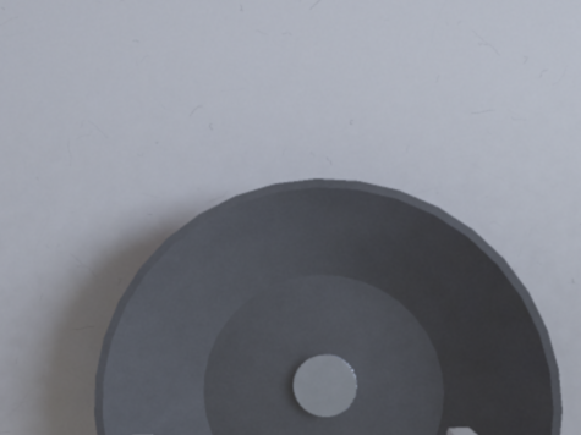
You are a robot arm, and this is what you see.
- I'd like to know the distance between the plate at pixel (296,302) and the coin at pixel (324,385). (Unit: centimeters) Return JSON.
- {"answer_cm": 3.3}
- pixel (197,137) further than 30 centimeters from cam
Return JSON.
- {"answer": false}
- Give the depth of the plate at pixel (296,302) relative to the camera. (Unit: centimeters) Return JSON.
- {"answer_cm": 23.4}
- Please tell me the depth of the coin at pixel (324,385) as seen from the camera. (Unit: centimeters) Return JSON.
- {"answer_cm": 23.2}
